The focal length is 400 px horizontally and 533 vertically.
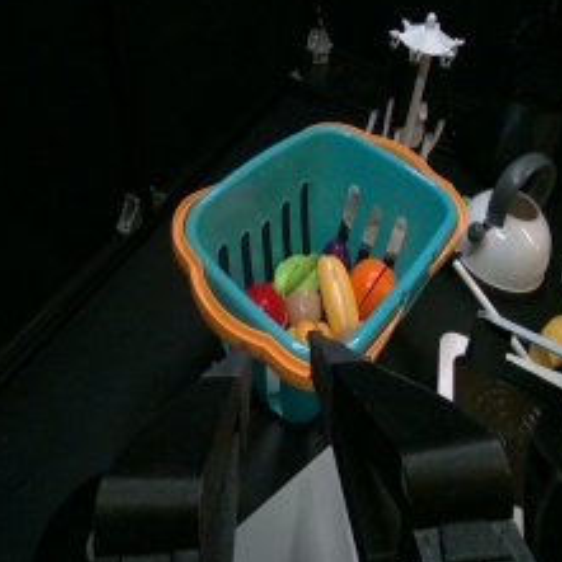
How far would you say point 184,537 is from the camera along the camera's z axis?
6.8 cm

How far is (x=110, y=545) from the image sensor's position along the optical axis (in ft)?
0.221

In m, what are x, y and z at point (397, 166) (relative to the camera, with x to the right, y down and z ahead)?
(0.125, -0.092, 0.432)

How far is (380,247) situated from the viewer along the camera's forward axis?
0.474 metres

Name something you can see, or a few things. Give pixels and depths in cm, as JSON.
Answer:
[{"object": "blue basket", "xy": [316, 232], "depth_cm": 50.1}]

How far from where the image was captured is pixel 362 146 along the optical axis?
0.453m

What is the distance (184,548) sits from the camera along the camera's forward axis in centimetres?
6.8

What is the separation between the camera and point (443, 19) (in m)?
0.763

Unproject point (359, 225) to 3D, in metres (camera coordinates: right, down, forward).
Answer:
(0.094, -0.050, 0.480)

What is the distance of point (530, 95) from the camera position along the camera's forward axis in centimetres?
60.5

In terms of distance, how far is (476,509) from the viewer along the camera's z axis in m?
0.071
